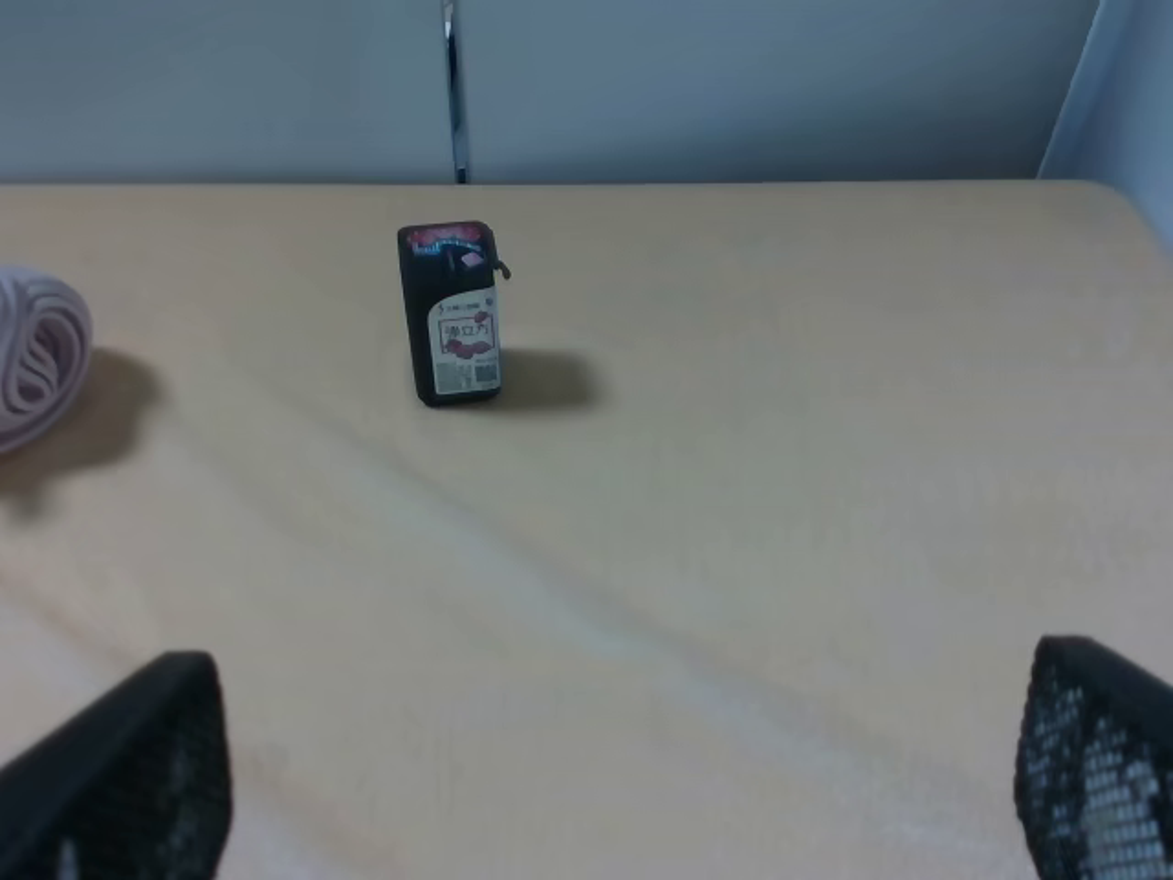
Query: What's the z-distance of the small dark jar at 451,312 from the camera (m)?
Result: 0.505 m
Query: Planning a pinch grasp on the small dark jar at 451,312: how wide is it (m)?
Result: 0.040 m
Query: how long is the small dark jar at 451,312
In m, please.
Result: 0.085 m
